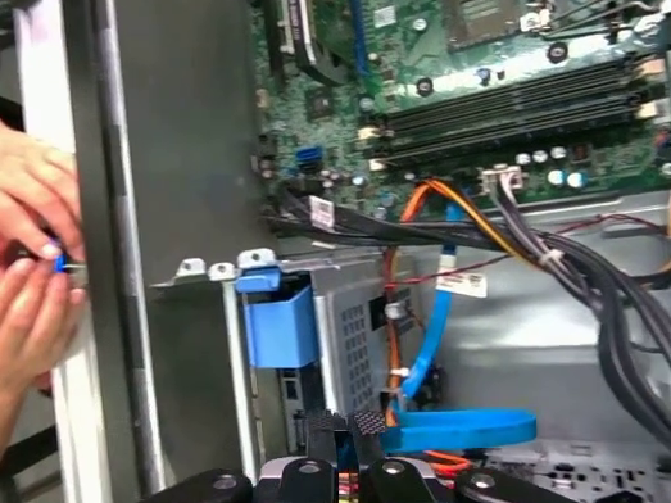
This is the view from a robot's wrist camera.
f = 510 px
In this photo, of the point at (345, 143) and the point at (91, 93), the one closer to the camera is the point at (91, 93).
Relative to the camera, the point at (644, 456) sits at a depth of 11.4 in.
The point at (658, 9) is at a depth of 10.4 in.
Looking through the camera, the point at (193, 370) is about 10.5 in away.
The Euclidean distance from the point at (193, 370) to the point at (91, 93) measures 5.7 in.
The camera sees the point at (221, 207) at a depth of 12.0 in.
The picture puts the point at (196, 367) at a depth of 10.7 in.
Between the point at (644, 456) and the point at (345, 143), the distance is 9.9 in.
